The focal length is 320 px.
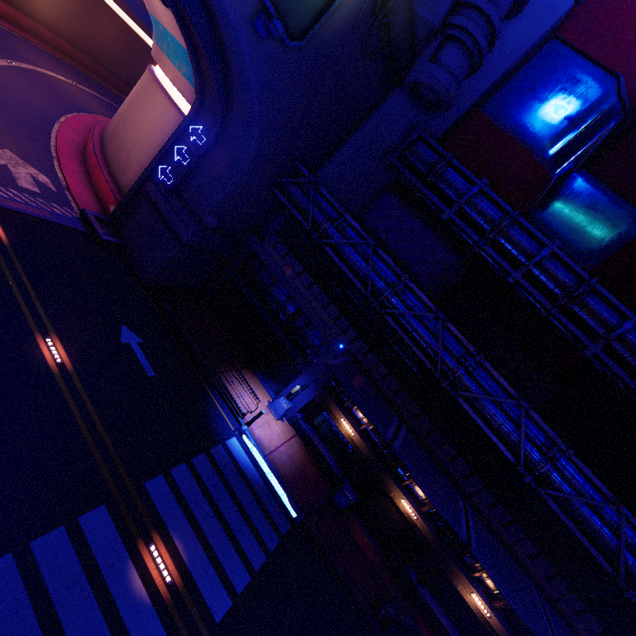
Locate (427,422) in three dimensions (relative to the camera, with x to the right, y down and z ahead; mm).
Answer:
(5644, 5388, 16344)

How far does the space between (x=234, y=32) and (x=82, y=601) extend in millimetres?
17744

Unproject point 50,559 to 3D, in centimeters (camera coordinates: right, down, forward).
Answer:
(-629, 569, 747)

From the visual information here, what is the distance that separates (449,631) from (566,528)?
7.65 meters

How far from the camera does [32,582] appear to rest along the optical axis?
23.0ft

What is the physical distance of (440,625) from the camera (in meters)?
15.8

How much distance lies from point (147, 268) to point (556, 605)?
84.0ft

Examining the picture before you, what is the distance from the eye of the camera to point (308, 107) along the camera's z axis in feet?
51.7

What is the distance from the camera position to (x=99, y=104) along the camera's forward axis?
3516 cm

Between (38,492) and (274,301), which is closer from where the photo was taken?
(38,492)

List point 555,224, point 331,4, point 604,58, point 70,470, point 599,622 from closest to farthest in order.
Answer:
point 70,470 → point 331,4 → point 599,622 → point 604,58 → point 555,224

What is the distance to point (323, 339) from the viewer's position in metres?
19.0

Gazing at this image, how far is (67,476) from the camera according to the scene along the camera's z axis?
8.87 m

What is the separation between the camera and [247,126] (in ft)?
50.3

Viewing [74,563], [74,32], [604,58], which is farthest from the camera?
[74,32]

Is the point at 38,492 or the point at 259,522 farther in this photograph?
the point at 259,522

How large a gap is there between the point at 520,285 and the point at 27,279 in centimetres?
2321

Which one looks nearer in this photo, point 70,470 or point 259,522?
point 70,470

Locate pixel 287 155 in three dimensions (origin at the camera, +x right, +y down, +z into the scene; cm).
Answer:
(-166, -889, 1739)

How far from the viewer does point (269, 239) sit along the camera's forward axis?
2003 centimetres

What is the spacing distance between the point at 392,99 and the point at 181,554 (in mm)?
23363

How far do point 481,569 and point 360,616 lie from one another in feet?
21.2

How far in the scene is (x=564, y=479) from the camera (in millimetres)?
13844
